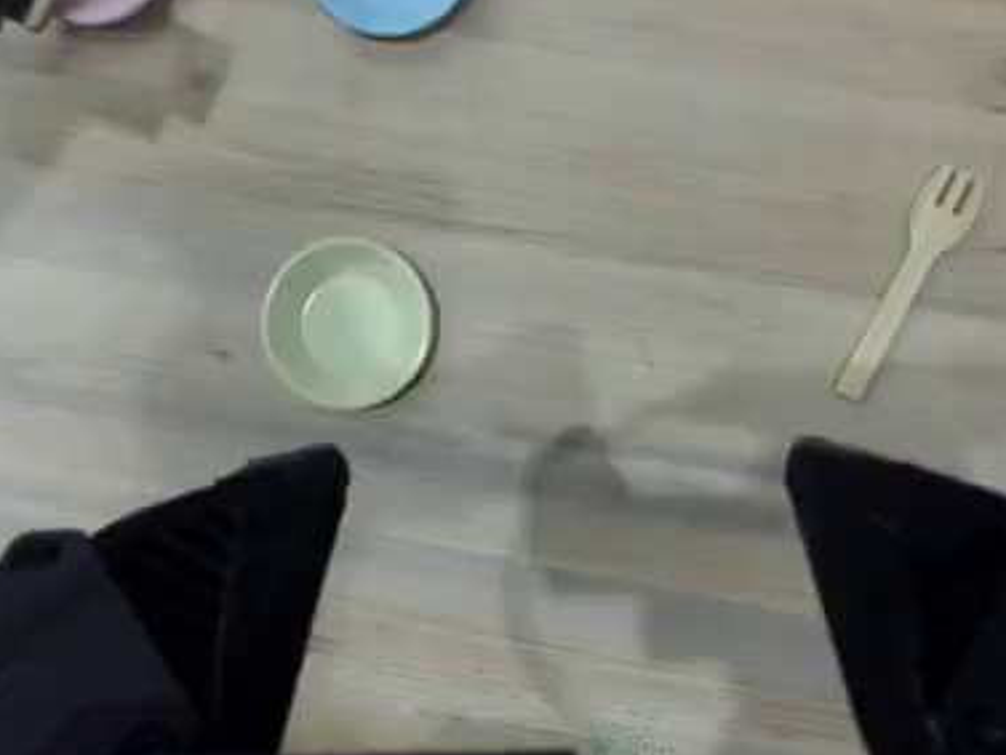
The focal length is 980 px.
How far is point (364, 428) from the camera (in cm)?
45.6
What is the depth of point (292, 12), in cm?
46.0
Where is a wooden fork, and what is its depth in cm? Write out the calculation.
Pixel: (908, 281)
Opposite edges: (850, 398), (965, 169)
Apparent size = √((965 − 850)² + (398 − 169)²) = 256 px
Actual size ≈ 11.4 cm
Depth = focal length × actual size ÷ apparent size = 980 × 11.4 ÷ 256 = 43.6 cm
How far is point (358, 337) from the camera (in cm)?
45.2
